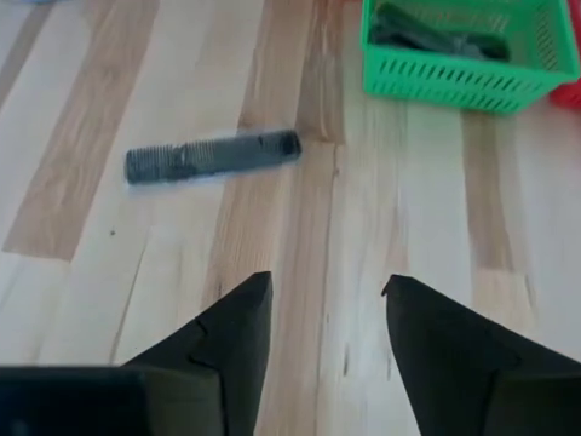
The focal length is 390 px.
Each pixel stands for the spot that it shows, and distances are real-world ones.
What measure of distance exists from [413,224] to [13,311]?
26.3 centimetres

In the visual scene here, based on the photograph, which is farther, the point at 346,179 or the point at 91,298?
the point at 346,179

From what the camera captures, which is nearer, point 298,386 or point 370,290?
point 298,386

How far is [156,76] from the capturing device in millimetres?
315

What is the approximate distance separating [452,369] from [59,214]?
26.9cm

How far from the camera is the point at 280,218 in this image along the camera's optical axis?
0.273 metres

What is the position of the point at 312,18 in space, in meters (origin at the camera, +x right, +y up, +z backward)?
(0.020, 0.178, -0.351)

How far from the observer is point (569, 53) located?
274mm

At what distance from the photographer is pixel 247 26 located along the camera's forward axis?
0.343 metres

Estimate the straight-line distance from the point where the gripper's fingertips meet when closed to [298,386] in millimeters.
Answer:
146

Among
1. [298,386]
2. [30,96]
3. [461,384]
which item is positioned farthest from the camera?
[30,96]

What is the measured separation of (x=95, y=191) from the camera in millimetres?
272

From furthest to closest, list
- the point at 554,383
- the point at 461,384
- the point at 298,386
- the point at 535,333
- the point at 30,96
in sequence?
the point at 30,96, the point at 535,333, the point at 298,386, the point at 461,384, the point at 554,383

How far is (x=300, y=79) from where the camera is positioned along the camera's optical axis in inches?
12.73

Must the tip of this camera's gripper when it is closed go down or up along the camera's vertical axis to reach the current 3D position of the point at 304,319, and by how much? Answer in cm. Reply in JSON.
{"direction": "down", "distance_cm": 4.4}

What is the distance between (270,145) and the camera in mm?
295

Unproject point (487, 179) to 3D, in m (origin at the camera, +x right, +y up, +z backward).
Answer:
(0.149, 0.029, -0.295)

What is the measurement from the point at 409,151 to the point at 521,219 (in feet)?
0.308

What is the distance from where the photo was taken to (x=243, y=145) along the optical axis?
0.963ft

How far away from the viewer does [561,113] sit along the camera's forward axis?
32.5 centimetres

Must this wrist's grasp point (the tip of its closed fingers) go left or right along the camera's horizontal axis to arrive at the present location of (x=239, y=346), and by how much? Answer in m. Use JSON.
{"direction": "left", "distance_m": 0.020}

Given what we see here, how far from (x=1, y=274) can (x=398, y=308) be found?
0.258 meters

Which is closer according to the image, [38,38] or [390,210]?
[390,210]

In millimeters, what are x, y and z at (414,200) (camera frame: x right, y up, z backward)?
(90, 13, -285)

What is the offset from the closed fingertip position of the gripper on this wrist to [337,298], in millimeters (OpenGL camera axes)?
(19, -33, -144)

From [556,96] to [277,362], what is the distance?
0.305 m

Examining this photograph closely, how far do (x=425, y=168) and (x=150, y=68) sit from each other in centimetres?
23.2
